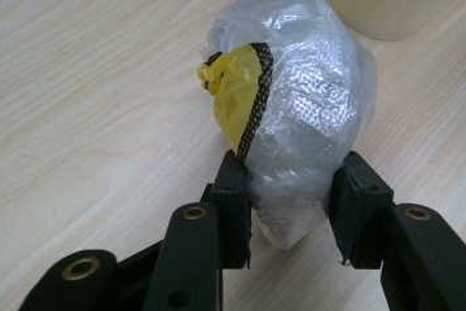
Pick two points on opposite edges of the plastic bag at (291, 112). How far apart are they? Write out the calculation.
Real size ~ 5.3 cm
Edges: (230, 138), (376, 78)
Size in the image = sqrt((376 - 230)**2 + (138 - 78)**2) = 158 px
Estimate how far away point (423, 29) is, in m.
0.165
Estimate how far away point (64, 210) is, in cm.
12.3
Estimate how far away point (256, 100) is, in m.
0.082
